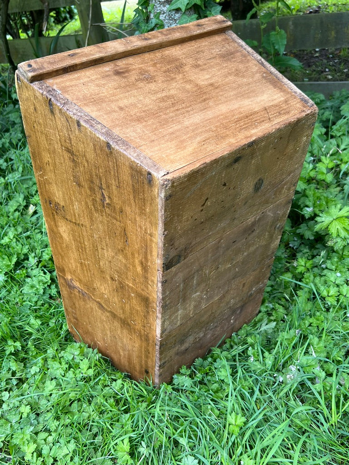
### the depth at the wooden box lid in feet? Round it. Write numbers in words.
four feet

